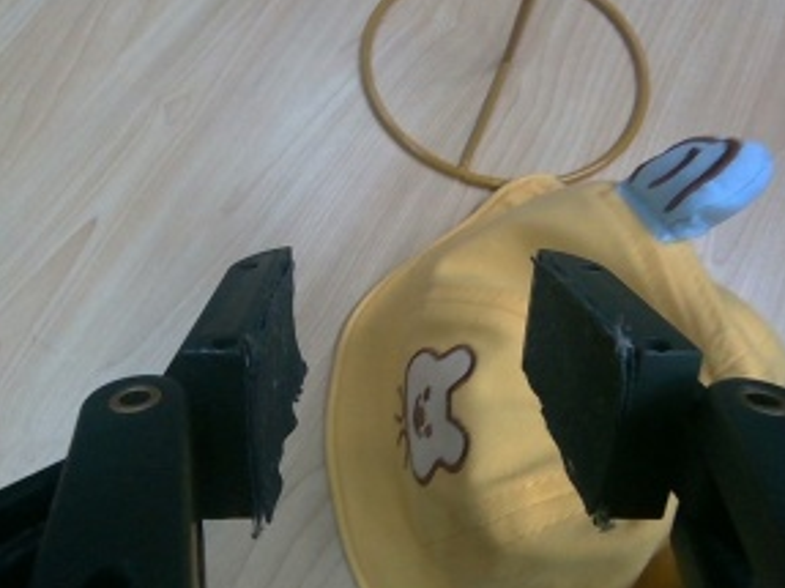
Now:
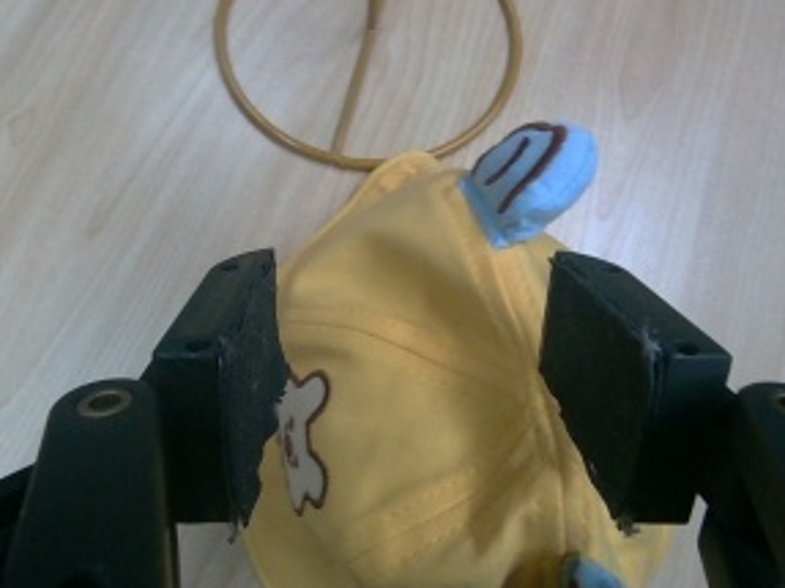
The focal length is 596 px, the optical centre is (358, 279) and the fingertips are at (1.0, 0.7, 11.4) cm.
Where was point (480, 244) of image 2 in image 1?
[644, 238]
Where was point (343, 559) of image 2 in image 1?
[479, 522]
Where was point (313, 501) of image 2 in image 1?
[447, 466]
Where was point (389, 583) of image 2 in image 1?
[530, 548]
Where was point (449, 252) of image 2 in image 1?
[611, 243]
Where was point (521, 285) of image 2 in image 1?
[689, 275]
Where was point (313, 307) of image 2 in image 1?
[458, 288]
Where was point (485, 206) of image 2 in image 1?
[647, 206]
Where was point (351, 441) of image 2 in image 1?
[496, 408]
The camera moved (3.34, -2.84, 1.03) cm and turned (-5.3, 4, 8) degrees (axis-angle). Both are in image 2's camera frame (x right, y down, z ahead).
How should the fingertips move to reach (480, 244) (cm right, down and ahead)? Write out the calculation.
In image 1: (644, 238)
Lens distortion: small
Corrected for the turn = (644, 238) rotated by (5.3, -4, -8) degrees = (586, 148)
Disparity in x = 586 - 480 = 106 px
Pixels from centre = 586 - 358 = 228 px
Depth = (focal length * move right - pixels from centre * move ahead) / disparity = (596 * 3.34 - 228 * 1.03) / 106 = (1990.64 - 234.84) / 106 = 1755.8 / 106 = 16.6 cm
Right of the camera = (x - centre x) * depth / focal length = (480 - 358) * 16.6 / 596 = 3.4 cm
Down from the camera = (y - centre y) * depth / focal length = (244 - 279) * 16.6 / 596 = -1.0 cm
Offset = (right, down, depth) - fingertips = (3.4, -1.0, 16.6) - (1.0, 0.7, 11.4) = (2.4, -1.7, 5.2) cm
Is that point where the fingertips would close? no
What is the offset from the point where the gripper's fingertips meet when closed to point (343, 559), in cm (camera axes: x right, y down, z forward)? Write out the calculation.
In image 1: (479, 522)
Lens distortion: small
Corrected for the turn = (479, 522) rotated by (5.3, -4, -8) degrees = (461, 442)
Disparity in x = 461 - 343 = 118 px
Pixels from centre = 461 - 358 = 103 px
Depth = (focal length * move right - pixels from centre * move ahead) / disparity = (596 * 3.34 - 103 * 1.03) / 118 = (1990.64 - 106.09) / 118 = 1884.55 / 118 = 16.0 cm
Right of the camera = (x - centre x) * depth / focal length = (343 - 358) * 16.0 / 596 = -0.4 cm
Down from the camera = (y - centre y) * depth / focal length = (559 - 279) * 16.0 / 596 = 7.5 cm
Offset = (right, down, depth) - fingertips = (-0.4, 7.5, 16.0) - (1.0, 0.7, 11.4) = (-1.4, 6.8, 4.6) cm
Is that point where the fingertips would close? no
